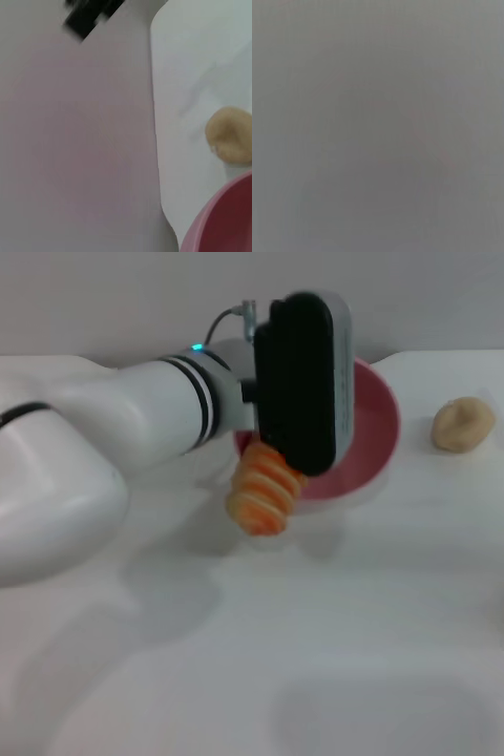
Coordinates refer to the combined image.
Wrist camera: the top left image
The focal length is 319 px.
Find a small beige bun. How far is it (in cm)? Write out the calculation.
Location: (235, 134)
Endpoints: (234, 106), (234, 163)
Span in the image = 163 - 106 = 57 px
True span ≈ 5.9 cm
Distance from the camera = focal length * true span / span in the image = 319 * 5.9 / 57 = 33.0 cm
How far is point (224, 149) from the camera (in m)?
0.332
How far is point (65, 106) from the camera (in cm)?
42.9
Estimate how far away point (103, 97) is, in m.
0.476
